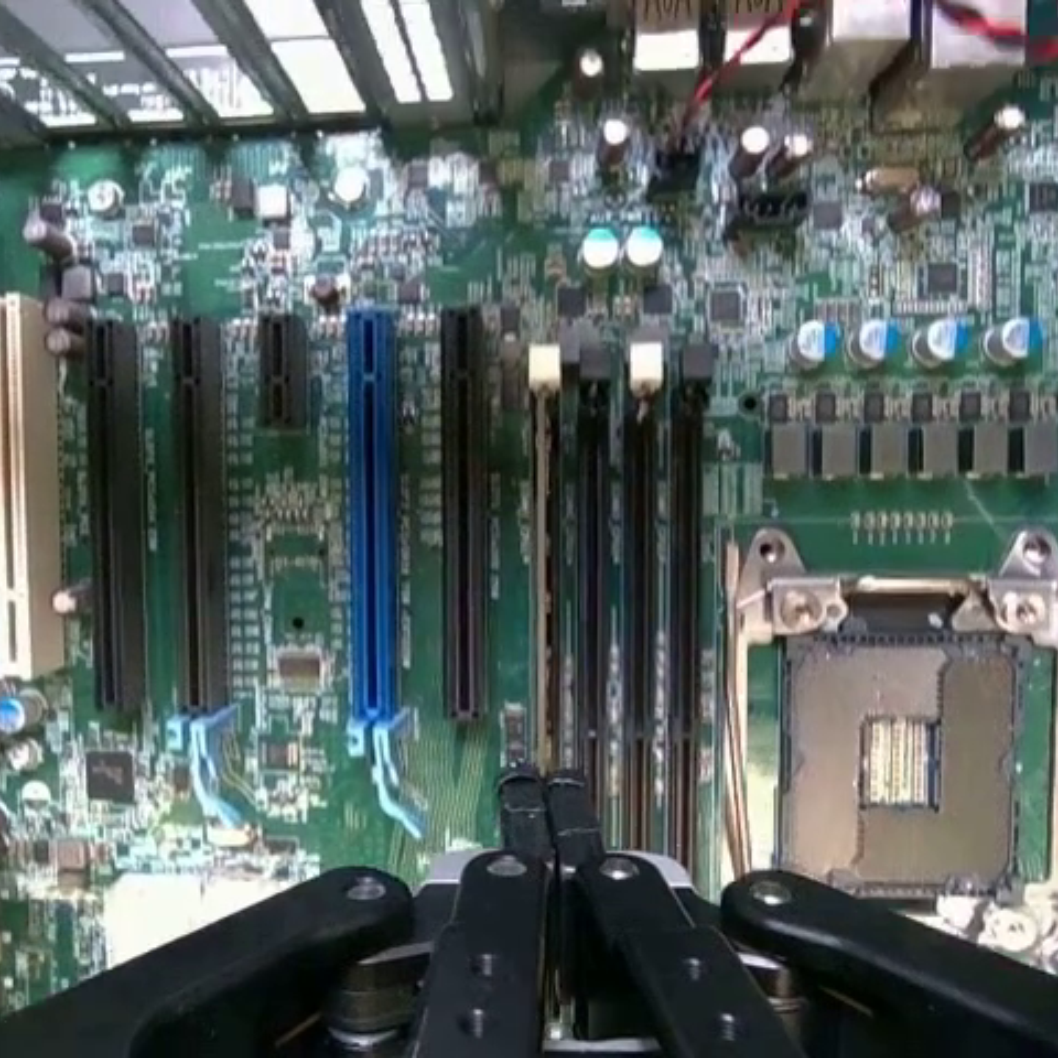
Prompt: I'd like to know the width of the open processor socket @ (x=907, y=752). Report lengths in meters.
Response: ~0.048 m

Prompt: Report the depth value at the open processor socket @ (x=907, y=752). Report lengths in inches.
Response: ~7.5 in

